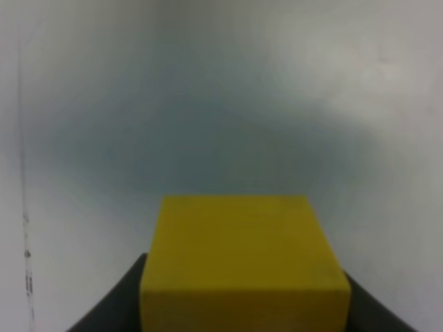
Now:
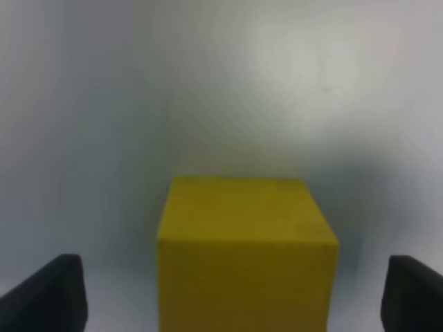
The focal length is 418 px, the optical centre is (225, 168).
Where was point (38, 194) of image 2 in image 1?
[155, 118]
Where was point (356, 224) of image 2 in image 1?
[390, 175]
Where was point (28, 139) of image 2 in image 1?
[157, 75]
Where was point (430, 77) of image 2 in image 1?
out of view
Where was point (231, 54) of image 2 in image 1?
[315, 28]
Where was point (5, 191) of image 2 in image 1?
[132, 113]
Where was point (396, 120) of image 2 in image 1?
[432, 94]
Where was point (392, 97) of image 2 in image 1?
[431, 76]
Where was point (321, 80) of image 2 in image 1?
[379, 56]
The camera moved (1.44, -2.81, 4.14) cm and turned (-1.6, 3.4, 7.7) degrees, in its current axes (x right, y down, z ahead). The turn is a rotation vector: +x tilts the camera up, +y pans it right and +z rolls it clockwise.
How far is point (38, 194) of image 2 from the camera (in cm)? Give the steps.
Match in image 1: (155, 118)
Lens distortion: small
With the camera's turn undone = (155, 118) rotated by (1.6, -3.4, -7.7) degrees = (122, 117)
Disparity in x = 122 - 38 = 84 px
Pixels from centre = 122 - 225 = -103 px
Depth = (focal length · move right - pixels from centre · move ahead) / disparity = (418 · 1.44 - (-103) · 4.14) / 84 = (601.92 - (-426.42)) / 84 = 1028.34 / 84 = 12.2 cm
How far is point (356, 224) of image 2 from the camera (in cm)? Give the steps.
Match in image 1: (390, 175)
Lens distortion: small
With the camera's turn undone = (390, 175) rotated by (1.6, -3.4, -7.7) degrees = (361, 143)
Disparity in y = 143 - 224 = -81 px
Pixels from centre = 143 - 168 = -25 px
Depth = (focal length · move down - pixels from centre · move ahead) / disparity = (418 · (-2.81) - (-25) · 4.14) / (-81) = (-1174.58 - (-103.5)) / (-81) = -1071.08 / (-81) = 13.2 cm
